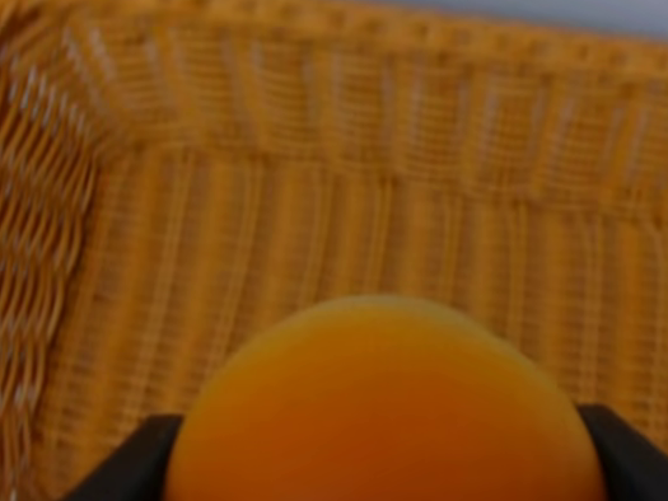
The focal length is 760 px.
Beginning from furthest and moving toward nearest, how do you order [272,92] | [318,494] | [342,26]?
[272,92] → [342,26] → [318,494]

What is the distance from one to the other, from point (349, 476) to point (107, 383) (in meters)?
0.20

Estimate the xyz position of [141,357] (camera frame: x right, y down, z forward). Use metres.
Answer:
(-0.068, 0.038, 0.276)

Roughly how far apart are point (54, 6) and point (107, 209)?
74mm

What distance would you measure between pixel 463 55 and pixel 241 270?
110 mm

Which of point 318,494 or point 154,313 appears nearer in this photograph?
point 318,494

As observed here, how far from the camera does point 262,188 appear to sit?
0.946ft

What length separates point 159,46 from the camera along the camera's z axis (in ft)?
0.85

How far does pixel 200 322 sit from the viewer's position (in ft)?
0.91

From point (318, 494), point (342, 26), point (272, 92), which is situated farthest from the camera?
point (272, 92)

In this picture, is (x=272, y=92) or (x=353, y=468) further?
(x=272, y=92)

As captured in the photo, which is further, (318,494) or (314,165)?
(314,165)

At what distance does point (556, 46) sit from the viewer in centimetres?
23.9

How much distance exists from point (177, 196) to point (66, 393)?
81 mm

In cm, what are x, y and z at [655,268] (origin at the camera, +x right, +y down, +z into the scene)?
(11.7, 0.7, 27.8)

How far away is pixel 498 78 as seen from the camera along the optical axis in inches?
9.60

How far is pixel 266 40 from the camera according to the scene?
0.813 feet

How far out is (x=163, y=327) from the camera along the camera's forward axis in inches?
10.92

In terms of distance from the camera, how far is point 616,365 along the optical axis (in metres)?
0.27

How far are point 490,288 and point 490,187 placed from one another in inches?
1.49

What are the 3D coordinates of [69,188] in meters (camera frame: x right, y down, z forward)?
(-0.097, -0.023, 0.286)

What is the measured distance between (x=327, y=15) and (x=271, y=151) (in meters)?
0.07

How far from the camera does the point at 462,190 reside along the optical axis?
11.26 inches
